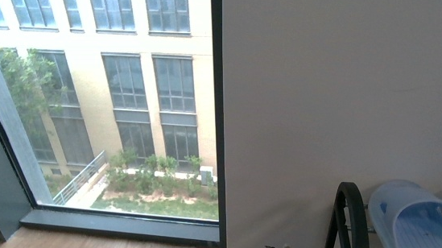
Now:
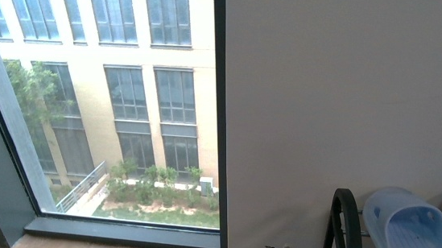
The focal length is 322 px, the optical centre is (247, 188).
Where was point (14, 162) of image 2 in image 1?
[8, 153]
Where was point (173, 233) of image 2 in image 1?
[172, 225]
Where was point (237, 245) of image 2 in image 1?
[237, 240]
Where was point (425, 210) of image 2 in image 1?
[434, 205]
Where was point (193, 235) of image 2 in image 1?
[192, 227]
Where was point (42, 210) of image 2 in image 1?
[38, 202]
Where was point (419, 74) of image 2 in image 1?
[432, 59]
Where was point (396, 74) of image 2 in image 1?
[406, 59]
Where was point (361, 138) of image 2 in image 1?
[367, 129]
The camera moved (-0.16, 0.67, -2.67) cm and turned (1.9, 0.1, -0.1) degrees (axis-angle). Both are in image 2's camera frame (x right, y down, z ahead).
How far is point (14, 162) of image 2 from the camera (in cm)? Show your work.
Match in image 1: (8, 153)
Lens distortion: small
With the camera's turn undone = (8, 153) rotated by (-1.9, -0.1, 0.1) degrees = (8, 163)
Parallax in x = 8 - 14 = -6 px, too small to triangulate
Depth ~ 106.2 cm
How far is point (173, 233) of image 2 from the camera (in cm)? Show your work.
Match in image 1: (172, 225)
Lens distortion: small
With the camera's turn undone = (172, 225) rotated by (-1.9, -0.1, 0.1) degrees = (171, 236)
Parallax in y = 236 - 233 = 3 px, too small to triangulate
Depth ~ 112.0 cm
